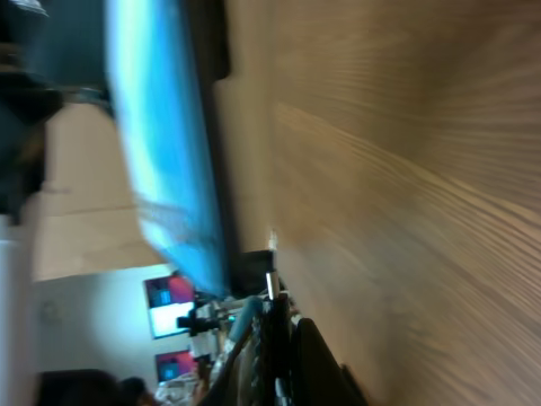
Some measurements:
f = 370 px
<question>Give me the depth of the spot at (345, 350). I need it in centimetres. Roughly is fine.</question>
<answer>56 centimetres.</answer>
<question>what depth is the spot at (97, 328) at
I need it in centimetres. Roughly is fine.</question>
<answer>423 centimetres.</answer>
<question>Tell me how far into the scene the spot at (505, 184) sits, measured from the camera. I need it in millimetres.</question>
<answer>254 millimetres.</answer>
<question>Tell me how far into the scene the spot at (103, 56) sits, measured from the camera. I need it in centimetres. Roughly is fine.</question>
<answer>11 centimetres.</answer>
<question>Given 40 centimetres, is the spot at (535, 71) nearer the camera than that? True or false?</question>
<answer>True.</answer>
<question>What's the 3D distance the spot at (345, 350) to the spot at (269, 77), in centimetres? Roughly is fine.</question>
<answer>57 centimetres.</answer>
